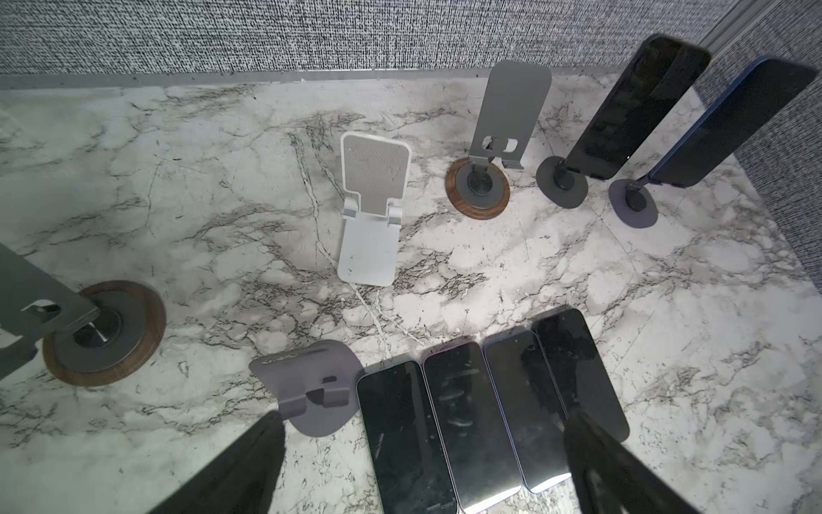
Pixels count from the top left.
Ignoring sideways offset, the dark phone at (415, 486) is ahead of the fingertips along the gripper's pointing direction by 0.098 meters.
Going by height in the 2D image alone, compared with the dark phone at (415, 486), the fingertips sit higher.
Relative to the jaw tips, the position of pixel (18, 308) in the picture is higher.
